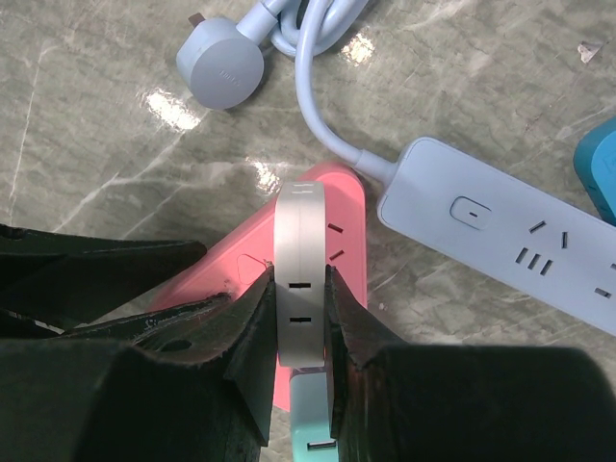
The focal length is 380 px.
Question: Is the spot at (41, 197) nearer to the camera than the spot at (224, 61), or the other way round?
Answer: spot at (224, 61)

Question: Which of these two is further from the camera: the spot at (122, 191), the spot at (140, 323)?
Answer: spot at (122, 191)

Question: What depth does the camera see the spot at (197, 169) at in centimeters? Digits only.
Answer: 21.0

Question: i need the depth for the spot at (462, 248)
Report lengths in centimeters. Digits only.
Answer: 17.2

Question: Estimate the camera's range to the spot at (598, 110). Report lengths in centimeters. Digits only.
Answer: 17.4

